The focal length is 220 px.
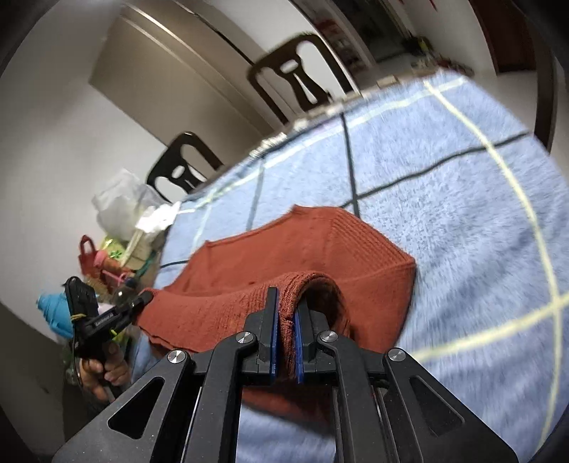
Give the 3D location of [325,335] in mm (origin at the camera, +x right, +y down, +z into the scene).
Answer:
(17, 38, 80)

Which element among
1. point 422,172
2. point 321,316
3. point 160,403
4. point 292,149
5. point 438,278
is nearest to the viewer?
point 160,403

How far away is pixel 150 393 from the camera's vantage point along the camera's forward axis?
4.9 centimetres

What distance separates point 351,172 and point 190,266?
0.30m

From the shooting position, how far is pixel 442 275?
122 mm

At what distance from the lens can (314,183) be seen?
0.891ft

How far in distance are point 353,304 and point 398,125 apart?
0.23 m

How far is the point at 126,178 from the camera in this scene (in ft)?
2.64

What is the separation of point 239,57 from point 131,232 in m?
1.12

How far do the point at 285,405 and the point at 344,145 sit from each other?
11.85 inches

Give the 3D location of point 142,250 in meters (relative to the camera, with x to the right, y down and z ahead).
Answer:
(-0.484, 0.038, 0.647)

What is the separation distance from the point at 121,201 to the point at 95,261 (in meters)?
0.28

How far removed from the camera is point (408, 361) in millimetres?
60

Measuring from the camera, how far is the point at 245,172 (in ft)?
1.36

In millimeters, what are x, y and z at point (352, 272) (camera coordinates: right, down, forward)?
(56, 26, 167)

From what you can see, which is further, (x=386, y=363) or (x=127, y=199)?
(x=127, y=199)

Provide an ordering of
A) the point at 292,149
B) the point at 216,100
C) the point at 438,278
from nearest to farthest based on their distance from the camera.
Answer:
the point at 438,278, the point at 292,149, the point at 216,100

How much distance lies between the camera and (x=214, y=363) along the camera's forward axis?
2.51 inches

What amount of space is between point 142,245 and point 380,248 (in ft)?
2.41

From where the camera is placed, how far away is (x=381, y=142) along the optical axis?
0.23 metres

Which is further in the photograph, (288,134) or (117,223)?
(117,223)

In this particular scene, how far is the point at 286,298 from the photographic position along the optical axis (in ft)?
0.36

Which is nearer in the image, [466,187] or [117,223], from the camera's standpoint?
[466,187]
